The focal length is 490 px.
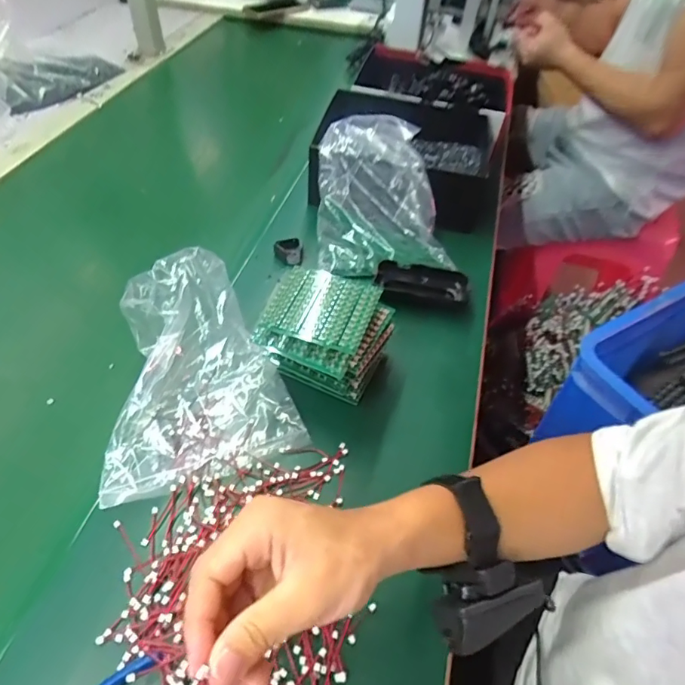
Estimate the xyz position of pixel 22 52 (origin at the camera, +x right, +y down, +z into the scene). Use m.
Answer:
(-0.569, -0.515, 0.872)

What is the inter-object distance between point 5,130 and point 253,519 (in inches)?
33.68

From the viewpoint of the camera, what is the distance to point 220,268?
1.710ft

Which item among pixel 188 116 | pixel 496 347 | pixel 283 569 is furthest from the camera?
pixel 188 116

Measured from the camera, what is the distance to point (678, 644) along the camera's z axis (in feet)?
0.945

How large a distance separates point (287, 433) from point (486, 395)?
1.911ft

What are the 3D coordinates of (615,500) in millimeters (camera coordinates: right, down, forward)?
(193, 112, 348)

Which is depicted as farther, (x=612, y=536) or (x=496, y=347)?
(x=496, y=347)

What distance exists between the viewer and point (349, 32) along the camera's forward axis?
1188 mm

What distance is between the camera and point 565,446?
14.85 inches

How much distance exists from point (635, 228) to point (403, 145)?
850mm

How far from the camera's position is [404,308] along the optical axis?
22.28 inches

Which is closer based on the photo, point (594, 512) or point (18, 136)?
point (594, 512)

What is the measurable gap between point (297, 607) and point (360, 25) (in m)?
1.257

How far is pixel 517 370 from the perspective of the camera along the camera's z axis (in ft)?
3.140

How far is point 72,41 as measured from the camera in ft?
3.690

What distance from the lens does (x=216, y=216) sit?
1.461 m

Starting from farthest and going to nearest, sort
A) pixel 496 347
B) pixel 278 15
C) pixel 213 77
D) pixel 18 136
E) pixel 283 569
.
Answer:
pixel 213 77 → pixel 278 15 → pixel 496 347 → pixel 18 136 → pixel 283 569

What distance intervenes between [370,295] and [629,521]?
0.262 m

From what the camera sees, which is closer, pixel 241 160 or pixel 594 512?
pixel 594 512

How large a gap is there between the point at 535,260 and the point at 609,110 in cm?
37.7

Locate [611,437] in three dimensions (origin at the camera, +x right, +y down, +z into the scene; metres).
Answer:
(0.199, 0.070, 0.364)

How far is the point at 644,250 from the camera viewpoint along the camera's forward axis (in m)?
1.262
